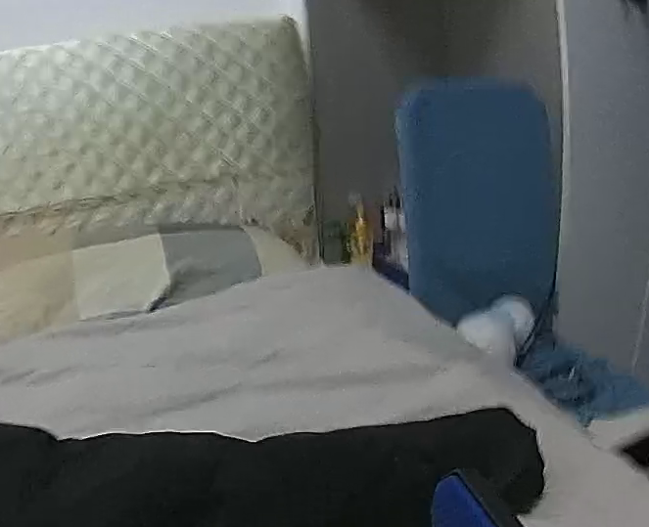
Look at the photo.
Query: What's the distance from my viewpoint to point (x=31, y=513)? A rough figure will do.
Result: 47 centimetres
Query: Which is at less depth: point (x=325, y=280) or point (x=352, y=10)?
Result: Point (x=325, y=280)
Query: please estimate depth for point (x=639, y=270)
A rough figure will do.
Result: 136 centimetres
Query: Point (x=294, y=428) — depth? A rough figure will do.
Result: 66 centimetres
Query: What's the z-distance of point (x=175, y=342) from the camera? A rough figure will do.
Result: 84 centimetres
